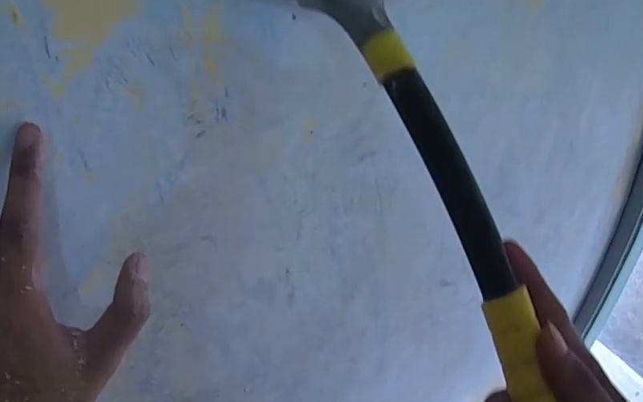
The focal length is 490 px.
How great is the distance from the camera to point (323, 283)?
1.238 feet

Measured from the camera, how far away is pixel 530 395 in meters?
0.196

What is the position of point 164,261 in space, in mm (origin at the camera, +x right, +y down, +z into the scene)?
(-91, 35, 275)

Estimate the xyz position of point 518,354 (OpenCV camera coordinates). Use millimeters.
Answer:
(90, 63, 198)

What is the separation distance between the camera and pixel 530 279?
21.2cm

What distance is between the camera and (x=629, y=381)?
1918mm

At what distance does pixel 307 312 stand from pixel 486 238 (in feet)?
0.678

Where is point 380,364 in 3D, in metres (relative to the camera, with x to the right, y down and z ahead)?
(0.068, 0.173, 0.510)

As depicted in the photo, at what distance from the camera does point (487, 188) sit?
1.535 feet

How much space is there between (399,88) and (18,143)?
0.566 feet

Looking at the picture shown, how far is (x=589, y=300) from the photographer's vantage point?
1006 millimetres

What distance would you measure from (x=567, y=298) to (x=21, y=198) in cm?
96.5

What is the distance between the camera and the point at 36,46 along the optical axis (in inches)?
7.11

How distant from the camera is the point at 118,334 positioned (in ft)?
0.706

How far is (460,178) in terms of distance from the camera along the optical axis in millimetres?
215
